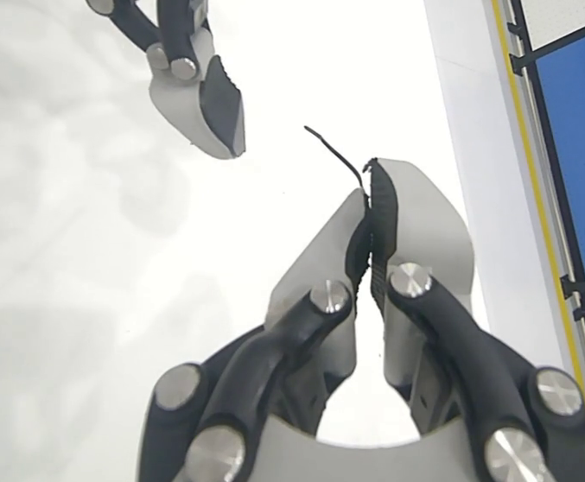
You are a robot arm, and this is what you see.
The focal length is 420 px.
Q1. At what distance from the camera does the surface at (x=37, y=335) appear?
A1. 26.7 centimetres

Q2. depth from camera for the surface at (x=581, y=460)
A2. 5.7 centimetres

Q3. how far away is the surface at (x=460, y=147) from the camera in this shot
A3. 163.3 centimetres

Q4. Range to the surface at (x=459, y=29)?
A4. 174.8 centimetres

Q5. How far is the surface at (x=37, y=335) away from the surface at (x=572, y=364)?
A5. 246.9 centimetres

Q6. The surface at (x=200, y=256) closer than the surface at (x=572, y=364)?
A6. yep

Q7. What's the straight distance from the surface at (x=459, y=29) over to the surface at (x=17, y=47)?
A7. 204.1 centimetres

